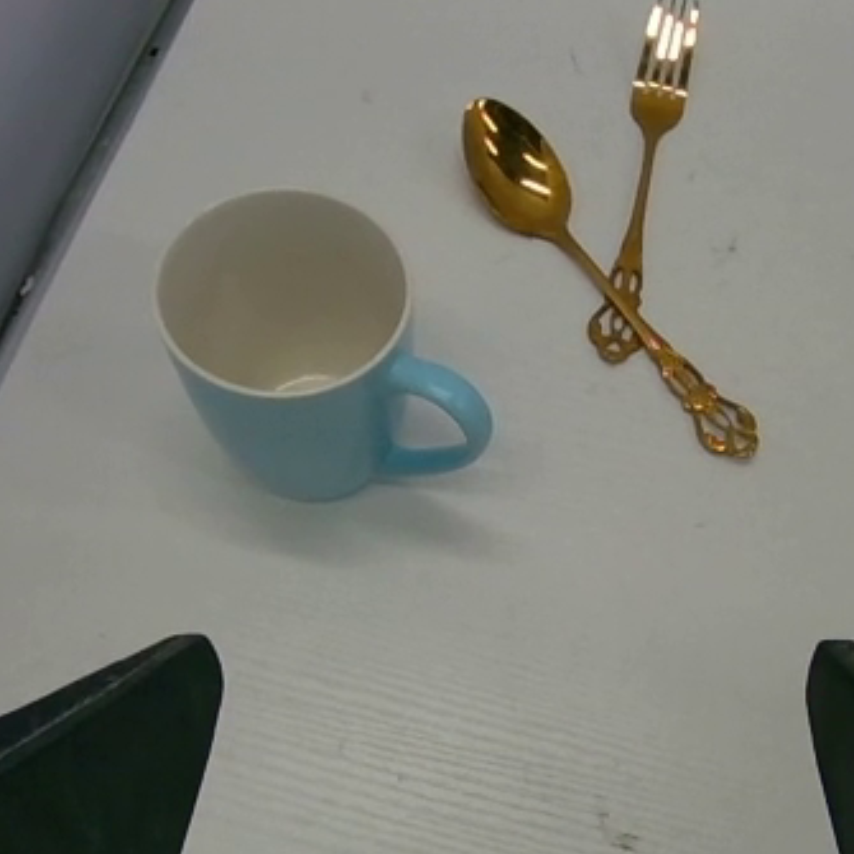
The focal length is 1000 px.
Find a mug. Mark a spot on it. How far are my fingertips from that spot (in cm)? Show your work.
Where the fingertips would meet: pixel (513, 658), depth ≈ 14.9 cm
Mug: pixel (294, 350), depth ≈ 39.3 cm
Forward = object depth - fingertip depth = 39.3 - 14.9 = 24.4 cm
Right of the fingertips ≈ -9.5 cm
Down from the fingertips ≈ -9.3 cm
Straight-line distance = √(forward² + right² + down²) = √(24.4² + (-9.5)² + (-9.3)²) = 27.8 cm
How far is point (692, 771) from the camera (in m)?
0.370
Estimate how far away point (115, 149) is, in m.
0.459
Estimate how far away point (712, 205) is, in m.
0.471
